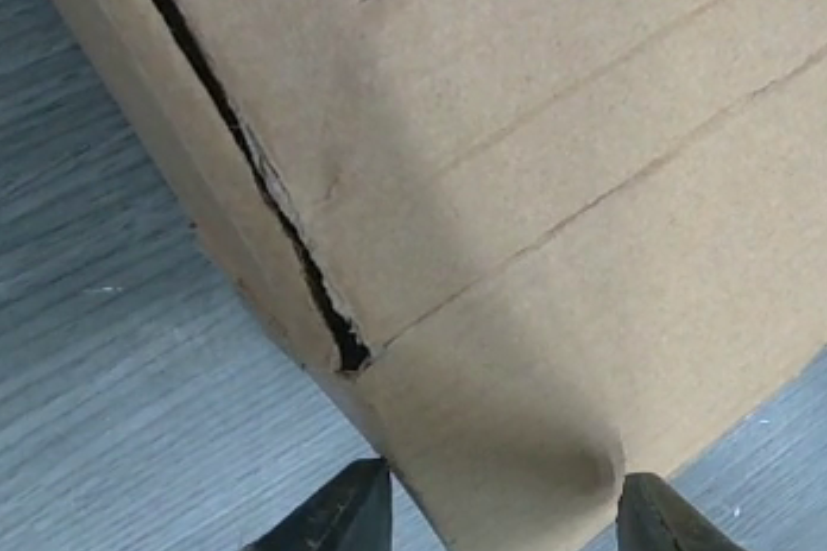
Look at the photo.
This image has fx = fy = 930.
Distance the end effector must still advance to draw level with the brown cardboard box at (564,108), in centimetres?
2.1
